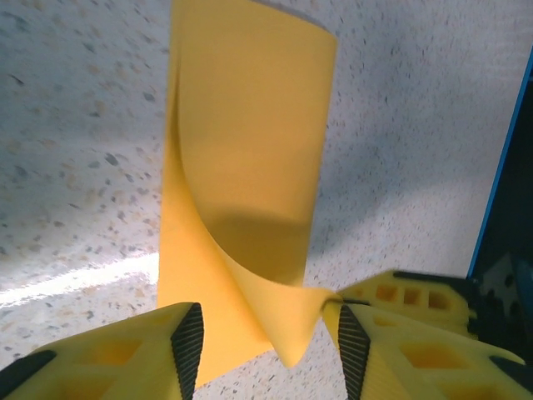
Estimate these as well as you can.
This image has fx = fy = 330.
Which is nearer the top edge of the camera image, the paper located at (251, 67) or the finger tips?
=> the paper located at (251, 67)
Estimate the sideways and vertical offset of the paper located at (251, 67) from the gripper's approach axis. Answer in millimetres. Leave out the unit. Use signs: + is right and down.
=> -10, -60
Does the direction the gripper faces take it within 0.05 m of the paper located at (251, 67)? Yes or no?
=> no
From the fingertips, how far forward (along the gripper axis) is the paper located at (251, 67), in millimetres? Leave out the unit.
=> 88
